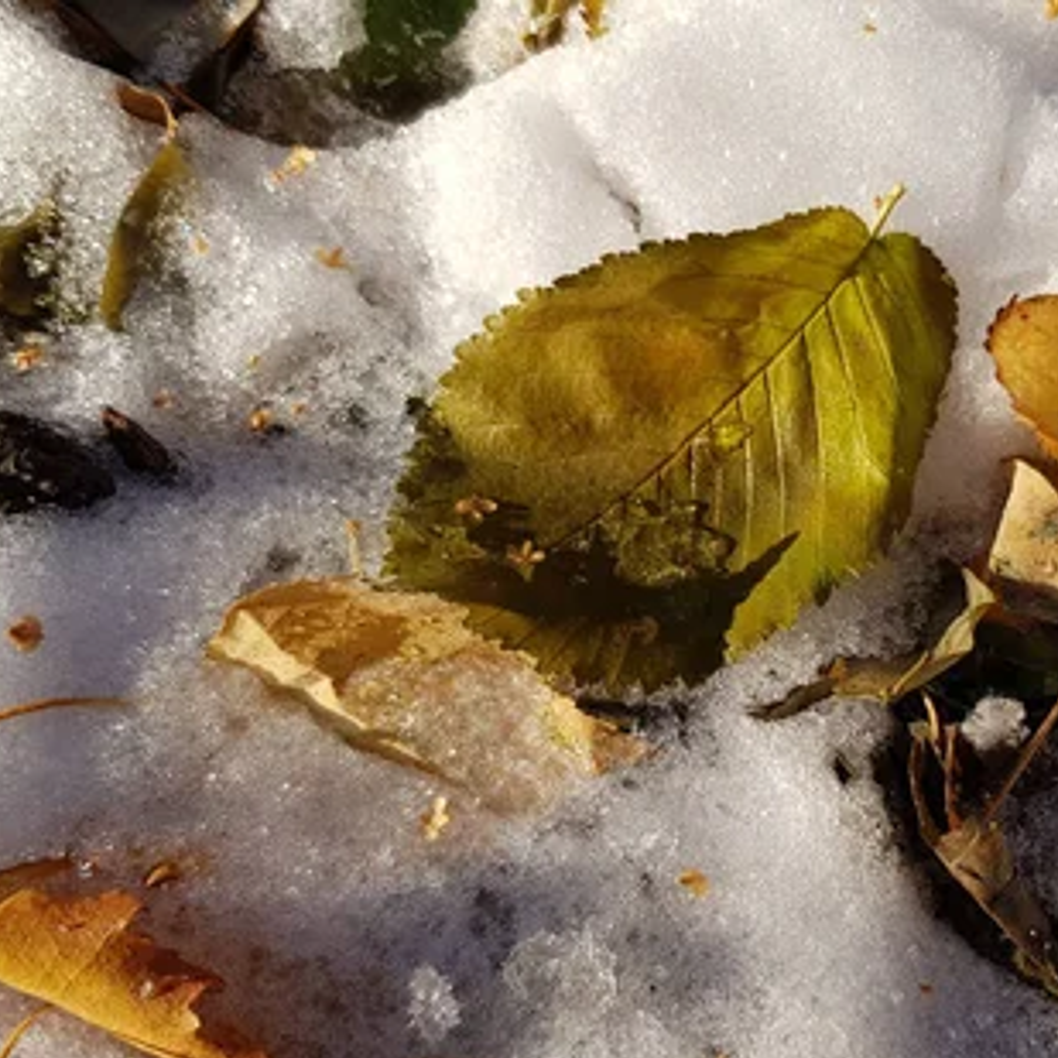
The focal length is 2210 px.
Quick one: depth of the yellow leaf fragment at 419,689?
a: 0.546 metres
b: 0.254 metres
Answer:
b
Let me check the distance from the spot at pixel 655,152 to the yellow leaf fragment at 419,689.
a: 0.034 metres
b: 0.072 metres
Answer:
b
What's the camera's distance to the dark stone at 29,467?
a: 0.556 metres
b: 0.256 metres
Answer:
b
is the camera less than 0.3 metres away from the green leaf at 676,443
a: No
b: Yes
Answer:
b
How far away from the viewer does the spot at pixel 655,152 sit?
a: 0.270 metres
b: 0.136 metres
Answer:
a
